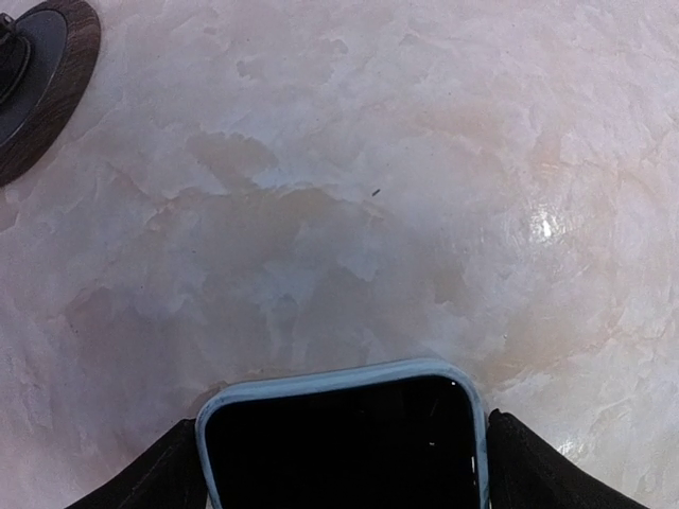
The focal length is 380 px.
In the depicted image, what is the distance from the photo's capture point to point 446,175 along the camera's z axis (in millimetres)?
104

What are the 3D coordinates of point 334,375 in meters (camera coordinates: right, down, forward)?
(-0.002, 0.032, 0.097)

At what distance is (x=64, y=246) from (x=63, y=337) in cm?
3.1

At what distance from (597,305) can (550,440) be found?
0.148 ft

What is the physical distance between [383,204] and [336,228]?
15 millimetres

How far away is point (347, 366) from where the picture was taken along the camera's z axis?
0.10 meters

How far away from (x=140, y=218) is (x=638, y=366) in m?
0.17

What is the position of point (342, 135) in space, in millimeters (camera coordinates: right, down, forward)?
(0, -35, 105)

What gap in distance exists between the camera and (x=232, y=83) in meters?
0.11

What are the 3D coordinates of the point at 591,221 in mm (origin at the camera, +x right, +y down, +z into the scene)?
(81, -11, 102)

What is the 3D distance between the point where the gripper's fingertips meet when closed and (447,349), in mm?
38

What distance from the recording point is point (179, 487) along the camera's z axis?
0.08 meters

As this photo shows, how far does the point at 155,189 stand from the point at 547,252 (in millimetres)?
121

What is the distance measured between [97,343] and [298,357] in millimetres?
66

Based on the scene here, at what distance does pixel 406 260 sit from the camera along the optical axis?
101 mm

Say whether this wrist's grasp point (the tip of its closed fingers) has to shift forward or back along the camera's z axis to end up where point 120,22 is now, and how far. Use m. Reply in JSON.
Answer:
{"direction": "forward", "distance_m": 0.018}

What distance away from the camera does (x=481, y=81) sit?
0.11m

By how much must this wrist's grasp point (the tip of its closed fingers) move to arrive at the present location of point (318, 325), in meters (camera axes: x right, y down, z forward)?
(-0.007, -0.032, 0.006)

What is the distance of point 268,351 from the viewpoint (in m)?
0.10

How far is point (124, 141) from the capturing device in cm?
10.7

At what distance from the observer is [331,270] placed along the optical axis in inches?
4.00

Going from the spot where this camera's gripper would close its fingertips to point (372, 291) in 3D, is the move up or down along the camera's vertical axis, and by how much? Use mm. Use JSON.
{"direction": "up", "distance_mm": 41}
